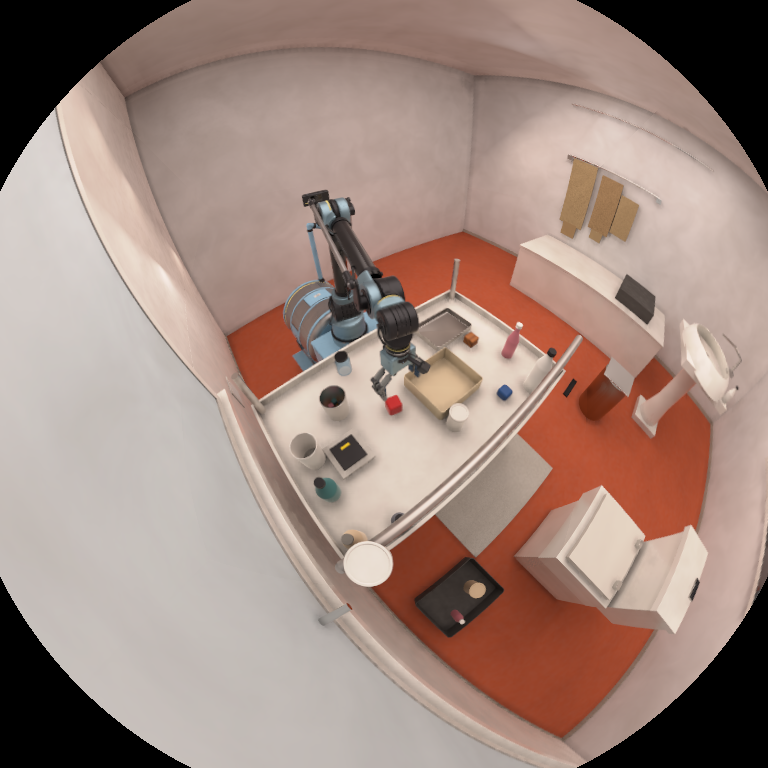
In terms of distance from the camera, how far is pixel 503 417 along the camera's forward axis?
0.862m

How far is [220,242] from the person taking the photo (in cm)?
172.7

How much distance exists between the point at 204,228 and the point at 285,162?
905 mm

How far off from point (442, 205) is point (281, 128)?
2.416 metres

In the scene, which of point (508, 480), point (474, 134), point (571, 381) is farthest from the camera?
point (474, 134)

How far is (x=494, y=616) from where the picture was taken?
966 mm

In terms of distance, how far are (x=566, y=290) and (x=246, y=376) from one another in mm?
3203

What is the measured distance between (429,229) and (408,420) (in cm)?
330.9

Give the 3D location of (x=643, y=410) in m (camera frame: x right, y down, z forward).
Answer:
(2.366, 0.242, 1.504)

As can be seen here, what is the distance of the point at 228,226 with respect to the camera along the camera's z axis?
1.678 meters

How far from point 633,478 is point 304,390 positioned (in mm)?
2449

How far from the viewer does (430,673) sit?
1.939 feet

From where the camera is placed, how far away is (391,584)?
115.1 cm

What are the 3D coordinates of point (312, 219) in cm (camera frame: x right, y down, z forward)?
(-71.2, -163.8, 215.4)

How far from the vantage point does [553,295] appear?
2245 millimetres

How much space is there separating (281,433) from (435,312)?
2.855 ft

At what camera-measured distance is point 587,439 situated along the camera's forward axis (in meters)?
1.544

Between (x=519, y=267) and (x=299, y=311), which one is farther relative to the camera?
(x=519, y=267)

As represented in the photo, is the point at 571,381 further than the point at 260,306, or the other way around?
the point at 260,306

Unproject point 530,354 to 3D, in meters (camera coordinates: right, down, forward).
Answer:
(0.654, -0.132, 1.025)

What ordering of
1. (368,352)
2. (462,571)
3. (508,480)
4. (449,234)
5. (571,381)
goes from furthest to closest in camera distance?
(449,234) → (571,381) → (508,480) → (462,571) → (368,352)

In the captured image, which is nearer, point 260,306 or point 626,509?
point 626,509

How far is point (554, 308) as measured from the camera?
2.321m
